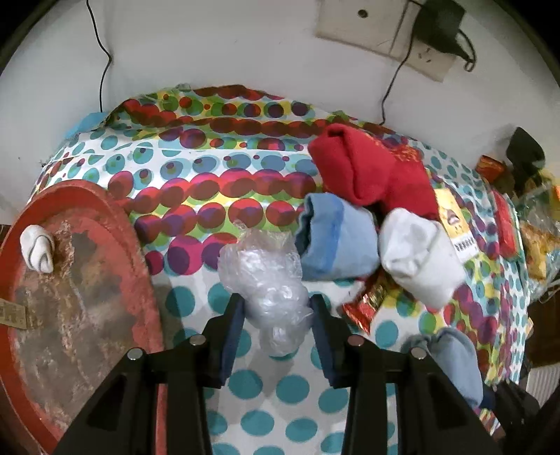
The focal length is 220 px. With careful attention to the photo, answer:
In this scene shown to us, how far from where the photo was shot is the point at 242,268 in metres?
0.116

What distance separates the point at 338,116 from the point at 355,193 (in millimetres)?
163

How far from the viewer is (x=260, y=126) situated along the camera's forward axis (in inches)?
9.02

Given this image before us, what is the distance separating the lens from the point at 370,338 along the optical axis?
14.8 cm

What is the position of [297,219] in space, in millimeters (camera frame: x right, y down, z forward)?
(18, -19, 183)

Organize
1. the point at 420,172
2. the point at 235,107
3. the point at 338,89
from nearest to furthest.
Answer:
1. the point at 420,172
2. the point at 338,89
3. the point at 235,107

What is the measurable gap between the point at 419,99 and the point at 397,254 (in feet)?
0.756

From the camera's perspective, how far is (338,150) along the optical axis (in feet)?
0.397

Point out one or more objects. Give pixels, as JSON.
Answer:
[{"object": "worn red round tray", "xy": [81, 280]}, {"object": "crumpled clear plastic bag", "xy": [266, 277]}]

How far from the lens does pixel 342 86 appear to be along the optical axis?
0.202 m

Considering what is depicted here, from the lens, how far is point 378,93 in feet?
0.656

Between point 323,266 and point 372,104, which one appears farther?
point 372,104

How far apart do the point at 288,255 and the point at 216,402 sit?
0.395 ft

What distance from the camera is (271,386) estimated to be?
129 millimetres

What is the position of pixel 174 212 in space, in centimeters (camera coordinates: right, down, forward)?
(-9.1, -2.6, 17.5)

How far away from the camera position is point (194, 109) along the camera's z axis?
228 millimetres

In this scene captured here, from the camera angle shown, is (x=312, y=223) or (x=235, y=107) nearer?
(x=312, y=223)

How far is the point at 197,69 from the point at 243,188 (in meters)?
0.171
